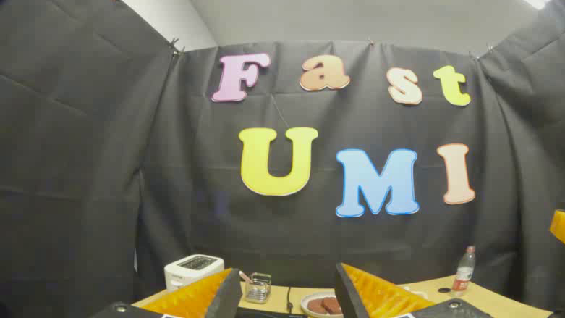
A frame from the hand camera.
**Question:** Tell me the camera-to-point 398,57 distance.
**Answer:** 119.2 centimeters

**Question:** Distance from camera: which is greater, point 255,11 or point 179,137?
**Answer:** point 255,11

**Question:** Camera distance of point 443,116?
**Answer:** 102.8 centimeters

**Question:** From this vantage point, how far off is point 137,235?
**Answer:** 97.4 centimeters

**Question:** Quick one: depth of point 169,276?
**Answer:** 56.3 centimeters

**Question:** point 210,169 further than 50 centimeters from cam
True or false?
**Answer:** true

